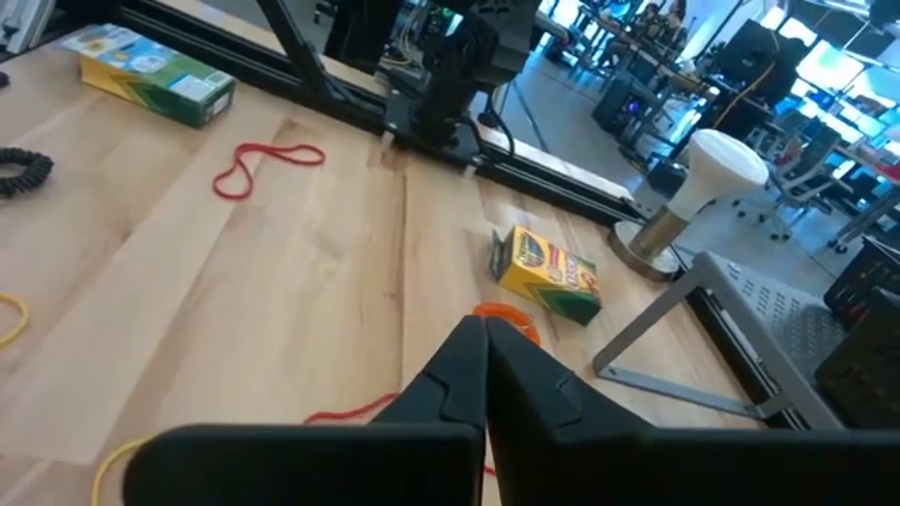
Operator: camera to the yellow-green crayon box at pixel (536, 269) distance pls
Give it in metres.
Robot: About 0.419 meters
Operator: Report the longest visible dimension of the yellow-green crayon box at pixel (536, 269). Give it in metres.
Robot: About 0.112 meters
